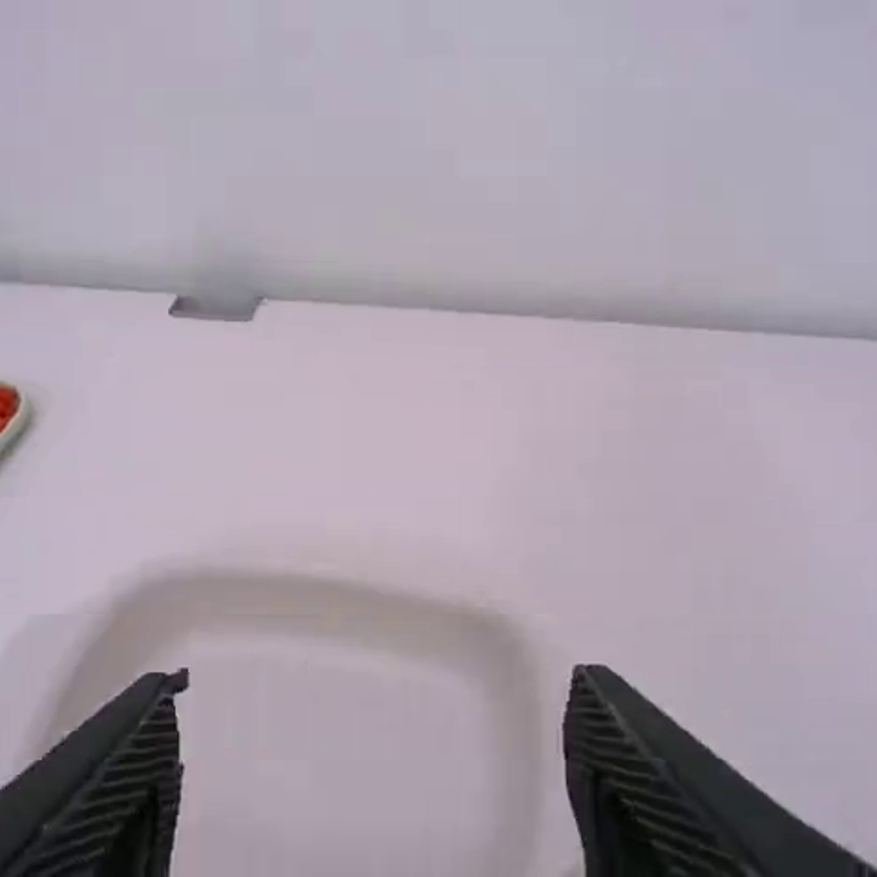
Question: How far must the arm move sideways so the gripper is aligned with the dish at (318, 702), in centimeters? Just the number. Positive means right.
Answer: -2.5

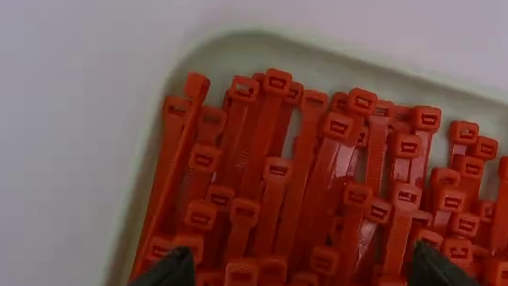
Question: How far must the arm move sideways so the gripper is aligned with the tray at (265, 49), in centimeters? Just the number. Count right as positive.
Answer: -1.3

